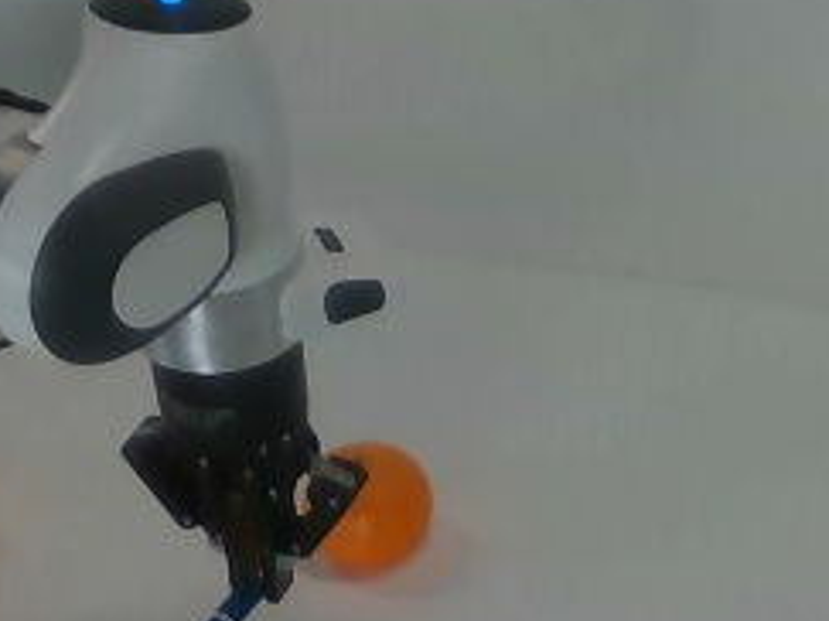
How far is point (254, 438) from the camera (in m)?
1.025
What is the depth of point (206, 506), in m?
1.085
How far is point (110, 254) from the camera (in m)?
0.856
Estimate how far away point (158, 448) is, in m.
1.089
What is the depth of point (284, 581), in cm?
111.6
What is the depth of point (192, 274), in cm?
89.9
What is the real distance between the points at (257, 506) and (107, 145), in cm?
26.2
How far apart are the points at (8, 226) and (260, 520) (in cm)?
27.0
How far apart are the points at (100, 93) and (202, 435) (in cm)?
20.7
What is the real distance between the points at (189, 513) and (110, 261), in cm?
27.2
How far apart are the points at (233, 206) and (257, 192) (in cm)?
1.4
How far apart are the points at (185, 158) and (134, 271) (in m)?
0.057
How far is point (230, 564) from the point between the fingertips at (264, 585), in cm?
2.8
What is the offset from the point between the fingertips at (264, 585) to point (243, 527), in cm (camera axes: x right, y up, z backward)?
-0.8, 3.3, 2.0
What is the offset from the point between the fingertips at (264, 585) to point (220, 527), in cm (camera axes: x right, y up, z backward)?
-1.7, 3.4, 3.7
